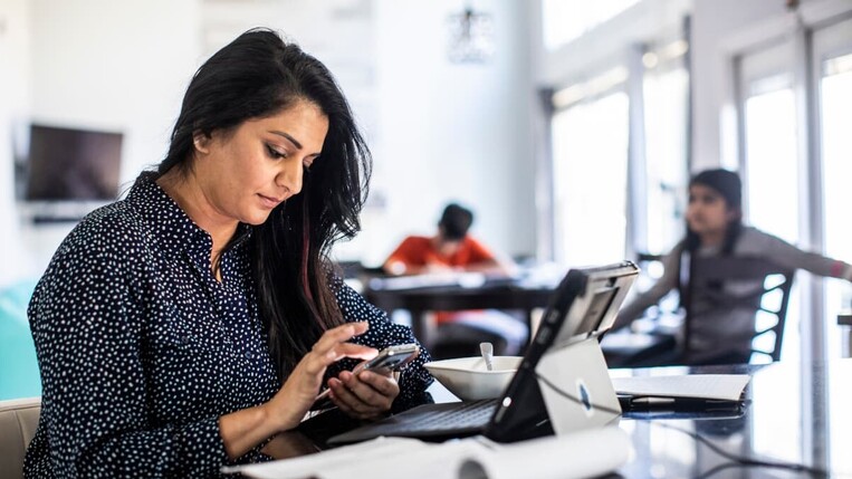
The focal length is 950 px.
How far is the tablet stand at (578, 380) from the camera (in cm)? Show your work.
Endpoints: (566, 346), (592, 429)
True size ≈ 11.2 cm
Size in pixels = √((592 - 566)² + (429 - 346)²) = 87 px
Depth = focal length · true size / size in pixels = 950 · 11.2 / 87 = 122.3 cm
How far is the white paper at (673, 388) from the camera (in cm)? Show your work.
Endpoints: (613, 387), (746, 387)
True size ≈ 21.7 cm
Size in pixels = 746 - 613 = 133 px
Depth = focal length · true size / size in pixels = 950 · 21.7 / 133 = 155.0 cm
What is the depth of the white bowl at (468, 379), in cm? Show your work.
Endpoints: (426, 368), (521, 359)
True size ≈ 14.8 cm
Size in pixels = √((521 - 426)² + (368 - 359)²) = 95 px
Depth = focal length · true size / size in pixels = 950 · 14.8 / 95 = 148.0 cm
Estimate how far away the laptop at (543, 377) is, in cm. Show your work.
Endpoints: (376, 438), (626, 263)
True size ≈ 38.8 cm
Size in pixels = √((626 - 376)² + (438 - 263)²) = 305 px
Depth = focal length · true size / size in pixels = 950 · 38.8 / 305 = 120.9 cm
